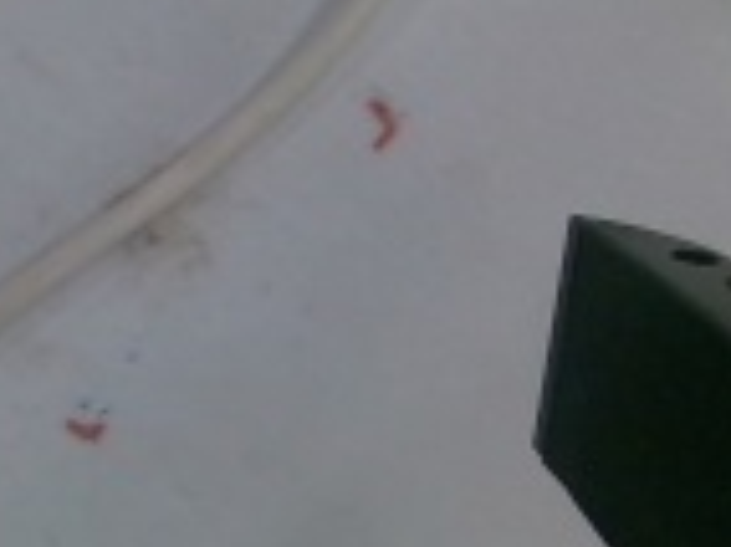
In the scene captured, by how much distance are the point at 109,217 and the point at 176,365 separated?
0.038 meters

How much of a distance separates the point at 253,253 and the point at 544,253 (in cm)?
6.4

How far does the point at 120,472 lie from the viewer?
0.256m

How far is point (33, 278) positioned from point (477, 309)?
0.329ft

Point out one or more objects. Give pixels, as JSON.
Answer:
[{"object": "cord", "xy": [232, 140]}]

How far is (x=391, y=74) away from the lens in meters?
0.248

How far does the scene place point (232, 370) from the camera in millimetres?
256

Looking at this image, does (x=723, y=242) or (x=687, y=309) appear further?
(x=723, y=242)

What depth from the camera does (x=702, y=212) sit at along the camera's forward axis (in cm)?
26.6

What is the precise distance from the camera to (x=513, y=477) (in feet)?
0.892

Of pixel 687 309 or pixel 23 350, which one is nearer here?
pixel 687 309

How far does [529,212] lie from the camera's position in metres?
0.259

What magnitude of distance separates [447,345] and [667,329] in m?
0.162

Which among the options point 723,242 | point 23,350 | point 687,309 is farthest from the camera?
point 723,242

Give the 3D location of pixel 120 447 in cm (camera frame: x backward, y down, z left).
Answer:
(-25.5, 4.1, 5.7)

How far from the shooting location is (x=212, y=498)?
261 millimetres

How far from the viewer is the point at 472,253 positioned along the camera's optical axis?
25.9 cm

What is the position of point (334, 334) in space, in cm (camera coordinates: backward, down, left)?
(-25.8, 1.4, 0.8)
